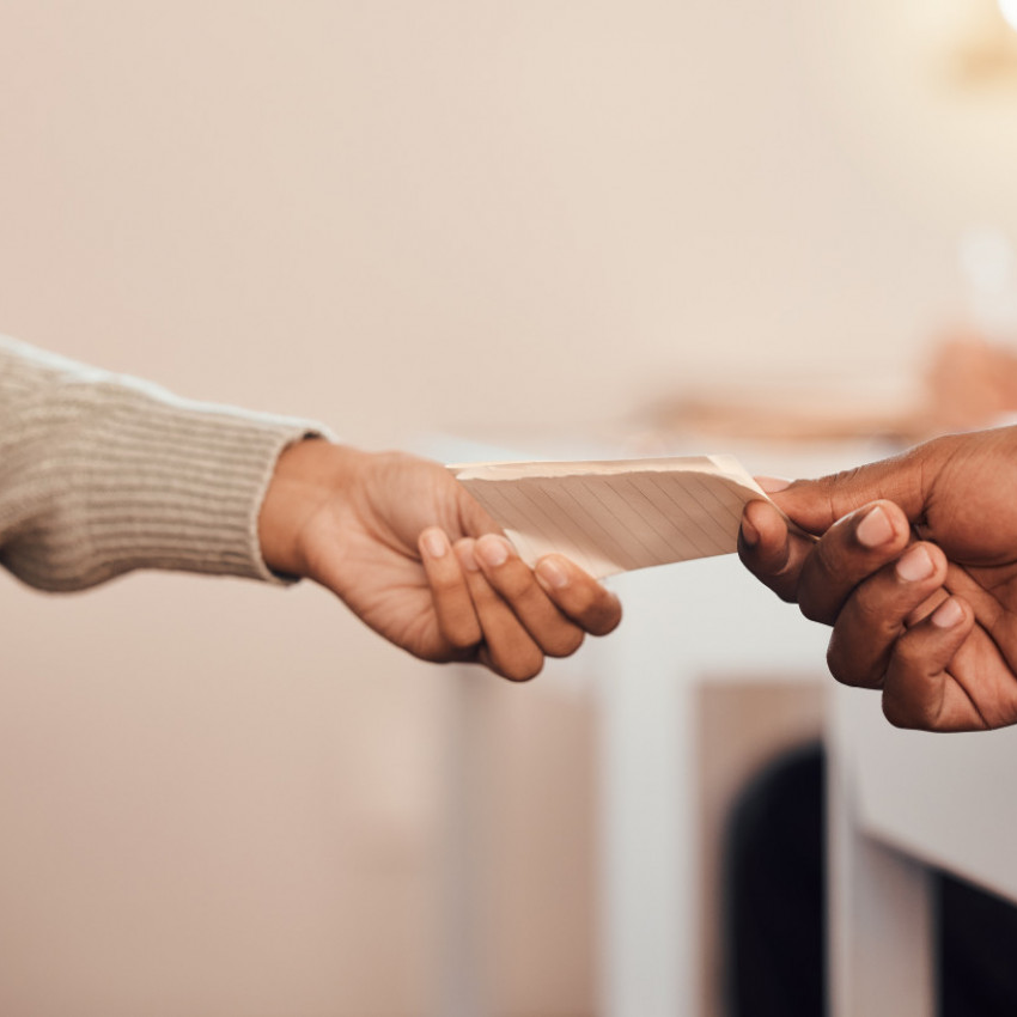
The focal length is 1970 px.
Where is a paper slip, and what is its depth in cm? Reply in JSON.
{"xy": [615, 507], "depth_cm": 60.4}
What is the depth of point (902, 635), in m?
0.61
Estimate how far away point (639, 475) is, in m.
0.58
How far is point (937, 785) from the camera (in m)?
0.72
